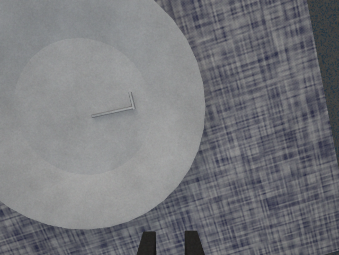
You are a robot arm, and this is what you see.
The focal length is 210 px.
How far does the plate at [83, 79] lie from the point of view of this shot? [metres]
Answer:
0.197 m.
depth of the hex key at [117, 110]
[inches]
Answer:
Its depth is about 7.8 in.
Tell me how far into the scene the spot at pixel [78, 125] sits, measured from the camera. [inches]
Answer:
It's roughly 8.0 in from the lens.
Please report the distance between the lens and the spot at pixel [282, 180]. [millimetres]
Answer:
The camera is 221 mm from the spot at pixel [282, 180].
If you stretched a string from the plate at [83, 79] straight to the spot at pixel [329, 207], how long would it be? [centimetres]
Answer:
About 28.7 cm, straight-line.
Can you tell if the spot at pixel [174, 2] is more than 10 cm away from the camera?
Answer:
yes
